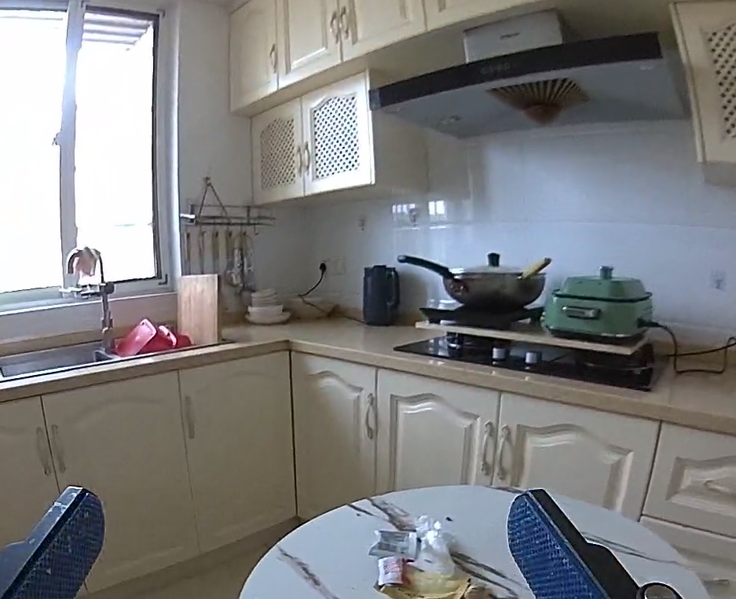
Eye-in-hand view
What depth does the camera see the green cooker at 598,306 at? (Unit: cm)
Somewhere near 100.9 centimetres.

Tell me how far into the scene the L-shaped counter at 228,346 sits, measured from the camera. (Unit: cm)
Somewhere near 146.2 centimetres.

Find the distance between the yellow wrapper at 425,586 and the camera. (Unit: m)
I'd estimate 0.462 metres.

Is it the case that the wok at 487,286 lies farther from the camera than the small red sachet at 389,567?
Yes

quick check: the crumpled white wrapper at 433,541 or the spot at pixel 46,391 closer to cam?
The crumpled white wrapper at 433,541 sits closer.

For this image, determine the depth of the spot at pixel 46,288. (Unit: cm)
The camera is 158.2 centimetres from the spot at pixel 46,288.

